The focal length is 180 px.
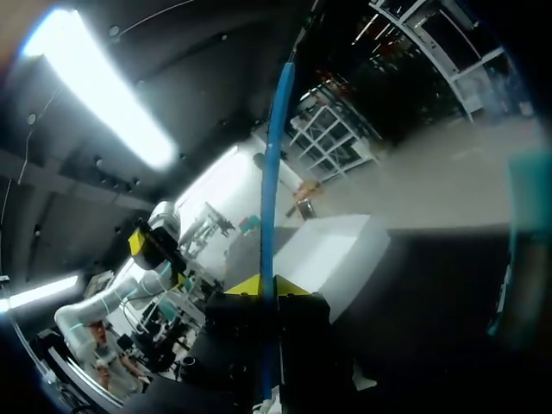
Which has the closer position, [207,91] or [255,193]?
[207,91]

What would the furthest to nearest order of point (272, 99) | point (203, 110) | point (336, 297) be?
point (272, 99) → point (203, 110) → point (336, 297)

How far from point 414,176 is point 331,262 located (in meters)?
1.981

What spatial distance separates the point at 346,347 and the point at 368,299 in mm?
110

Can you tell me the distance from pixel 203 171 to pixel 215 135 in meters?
1.089

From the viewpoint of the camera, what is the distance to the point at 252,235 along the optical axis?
7.757 feet

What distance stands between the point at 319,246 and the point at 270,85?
173.40 inches

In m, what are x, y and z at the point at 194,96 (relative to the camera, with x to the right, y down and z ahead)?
(-1.445, -2.162, 2.782)

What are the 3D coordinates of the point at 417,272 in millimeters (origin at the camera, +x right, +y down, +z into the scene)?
(279, 121, 246)

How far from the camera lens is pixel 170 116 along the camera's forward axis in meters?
2.764

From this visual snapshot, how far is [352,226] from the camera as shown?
426 mm

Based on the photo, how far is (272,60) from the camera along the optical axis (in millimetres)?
2856

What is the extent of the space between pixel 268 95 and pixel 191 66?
2485mm

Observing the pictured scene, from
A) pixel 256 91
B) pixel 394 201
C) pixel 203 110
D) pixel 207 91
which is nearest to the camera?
pixel 394 201

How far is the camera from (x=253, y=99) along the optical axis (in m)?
4.116

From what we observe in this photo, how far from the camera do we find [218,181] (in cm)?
470.7

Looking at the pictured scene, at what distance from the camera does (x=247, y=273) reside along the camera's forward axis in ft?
3.780

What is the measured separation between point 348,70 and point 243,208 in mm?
4744

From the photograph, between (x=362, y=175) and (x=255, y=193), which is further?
(x=255, y=193)

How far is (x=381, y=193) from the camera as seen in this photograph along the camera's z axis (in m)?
2.102

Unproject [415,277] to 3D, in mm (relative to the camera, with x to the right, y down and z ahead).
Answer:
(273, 128, 243)

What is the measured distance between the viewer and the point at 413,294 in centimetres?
22.0
